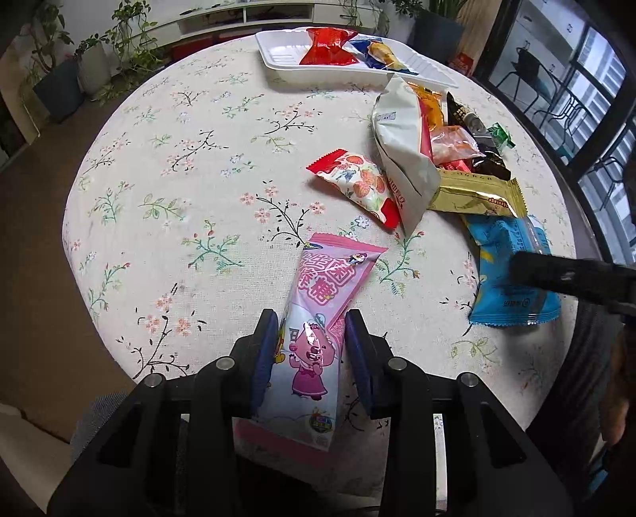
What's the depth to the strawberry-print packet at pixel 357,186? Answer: 17.6 cm
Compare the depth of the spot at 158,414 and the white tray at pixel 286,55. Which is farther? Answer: The white tray at pixel 286,55
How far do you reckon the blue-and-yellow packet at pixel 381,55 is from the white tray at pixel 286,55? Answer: 15.7 cm
